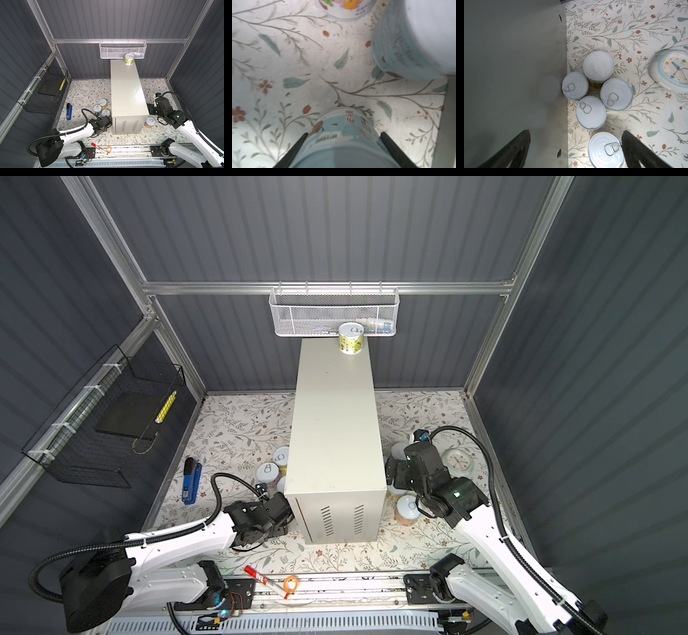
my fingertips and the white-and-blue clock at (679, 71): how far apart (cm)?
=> 31.0
